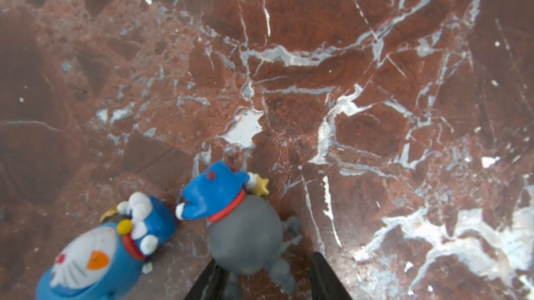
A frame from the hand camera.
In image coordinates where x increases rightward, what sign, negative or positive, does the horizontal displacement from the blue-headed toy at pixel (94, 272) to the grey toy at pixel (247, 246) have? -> Positive
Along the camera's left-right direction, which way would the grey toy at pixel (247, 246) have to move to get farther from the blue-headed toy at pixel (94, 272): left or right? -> Right
